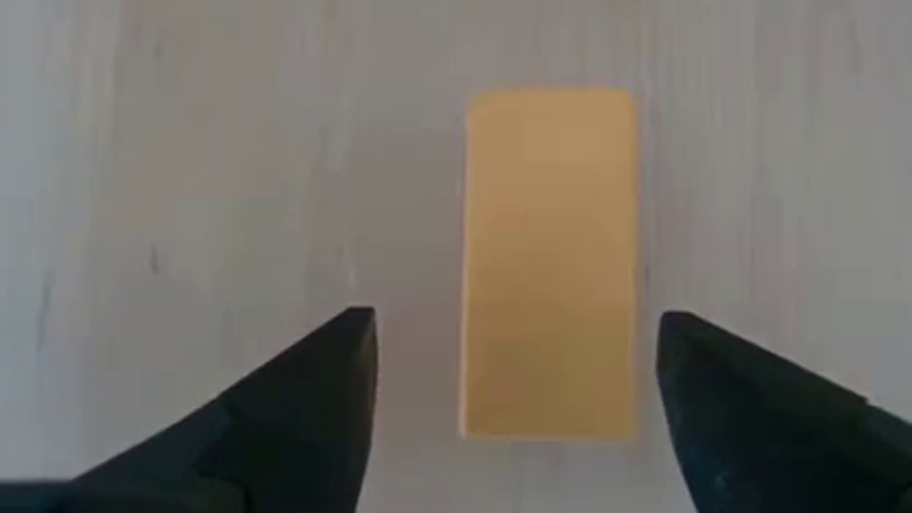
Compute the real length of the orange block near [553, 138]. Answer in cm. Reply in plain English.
The physical length of the orange block near [553, 138] comes to roughly 5.8 cm.
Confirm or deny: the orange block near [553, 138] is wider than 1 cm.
yes
